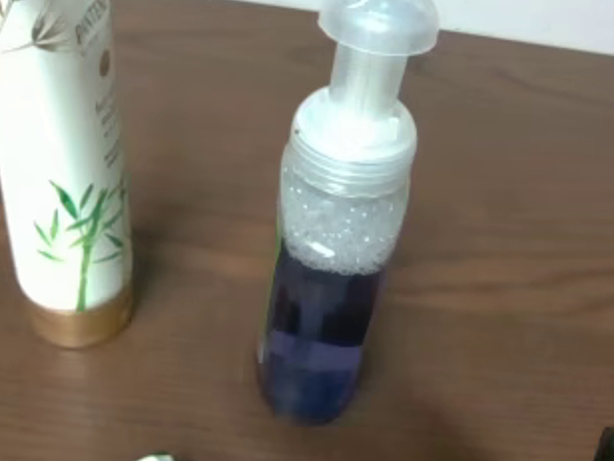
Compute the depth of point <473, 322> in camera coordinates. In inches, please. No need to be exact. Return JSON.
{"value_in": 13}

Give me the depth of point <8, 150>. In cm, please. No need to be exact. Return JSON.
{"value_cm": 21}

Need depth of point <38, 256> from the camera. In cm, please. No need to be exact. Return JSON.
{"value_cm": 24}

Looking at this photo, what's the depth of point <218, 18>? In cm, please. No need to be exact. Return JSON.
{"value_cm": 55}

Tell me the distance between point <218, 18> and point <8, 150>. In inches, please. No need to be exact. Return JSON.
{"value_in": 15}

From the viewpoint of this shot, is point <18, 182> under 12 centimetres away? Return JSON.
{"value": false}

